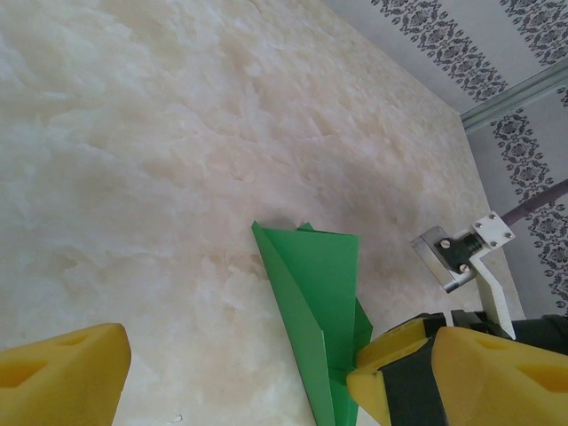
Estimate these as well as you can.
**Question:** Q: distance between the spot at pixel column 90, row 177 and the plane at pixel column 315, row 294 in mm?
**Answer:** 174 mm

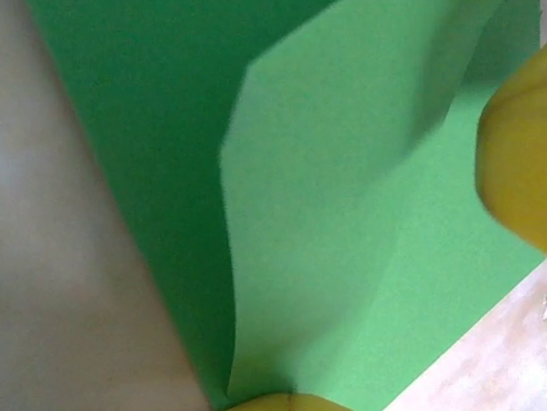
**Question:** Q: distance between the spot at pixel column 167, row 327 and the spot at pixel column 293, row 385 in mm?
**Answer:** 28 mm

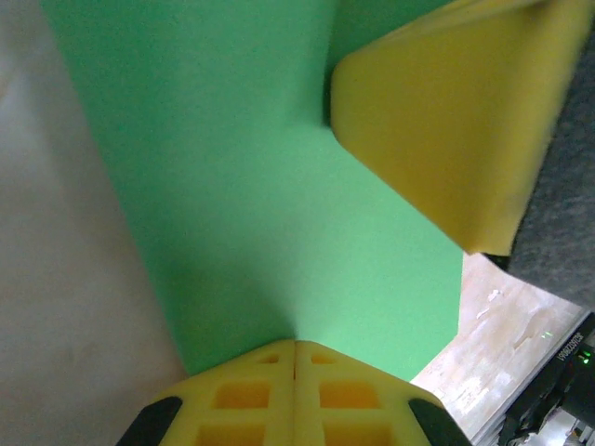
**Question:** Q: distance between the sheet at pixel column 280, row 233 and the spot at pixel column 185, row 358 in mm?
**Answer:** 32 mm

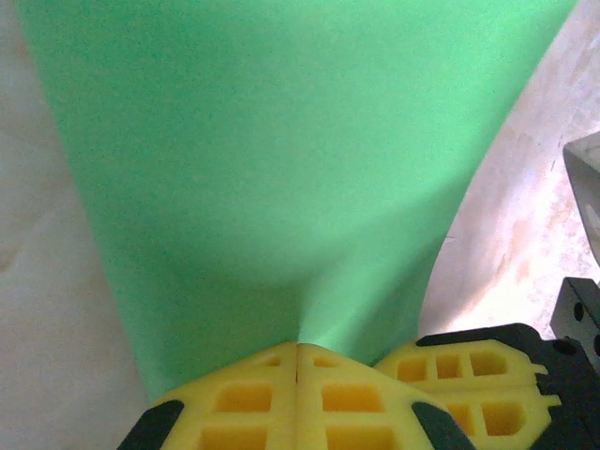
**Question:** Q: distance between the green paper at pixel column 281, row 141 and the spot at pixel column 406, row 144 in mm?
**Answer:** 43 mm

